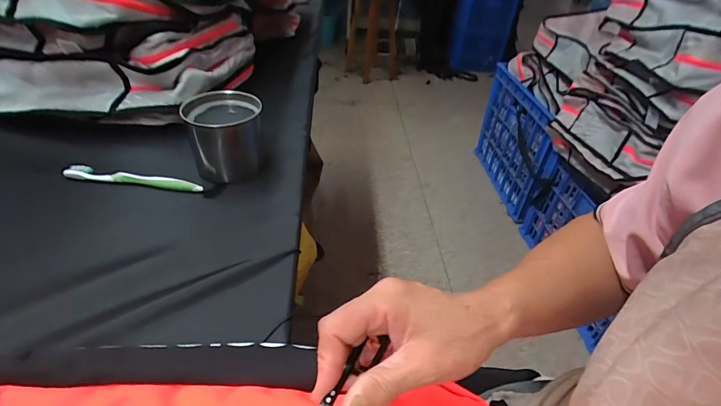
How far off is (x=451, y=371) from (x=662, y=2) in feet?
4.00

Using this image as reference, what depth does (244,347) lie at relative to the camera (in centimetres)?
33.0

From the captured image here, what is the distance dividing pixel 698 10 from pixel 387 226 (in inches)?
43.90

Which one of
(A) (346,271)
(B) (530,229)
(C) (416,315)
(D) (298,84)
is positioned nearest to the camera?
(C) (416,315)

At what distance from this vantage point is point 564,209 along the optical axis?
134.4cm

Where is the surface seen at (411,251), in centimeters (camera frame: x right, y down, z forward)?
(20.2, 19.2, 148.5)

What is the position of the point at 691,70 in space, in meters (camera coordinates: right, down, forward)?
(0.723, -0.289, 0.822)

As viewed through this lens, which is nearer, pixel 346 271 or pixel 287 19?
pixel 287 19

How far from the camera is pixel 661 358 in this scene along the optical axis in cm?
15.6

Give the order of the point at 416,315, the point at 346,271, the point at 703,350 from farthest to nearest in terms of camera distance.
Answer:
the point at 346,271 → the point at 416,315 → the point at 703,350

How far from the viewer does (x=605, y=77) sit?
125.5 cm

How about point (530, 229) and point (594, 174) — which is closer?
point (594, 174)

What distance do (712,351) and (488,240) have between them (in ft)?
4.85

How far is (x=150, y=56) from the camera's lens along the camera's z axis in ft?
2.00

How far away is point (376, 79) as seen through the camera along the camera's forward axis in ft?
9.15

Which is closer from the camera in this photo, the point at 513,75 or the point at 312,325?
the point at 312,325

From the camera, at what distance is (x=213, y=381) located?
0.981 ft

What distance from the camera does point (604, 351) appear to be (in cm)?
22.9

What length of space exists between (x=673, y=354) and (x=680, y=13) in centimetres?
117.4

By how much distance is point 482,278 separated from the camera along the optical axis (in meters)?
1.42

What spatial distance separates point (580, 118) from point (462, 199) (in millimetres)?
653

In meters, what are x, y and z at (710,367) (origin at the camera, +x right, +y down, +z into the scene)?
(0.131, 0.061, 0.141)

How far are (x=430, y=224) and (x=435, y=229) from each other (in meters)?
0.04
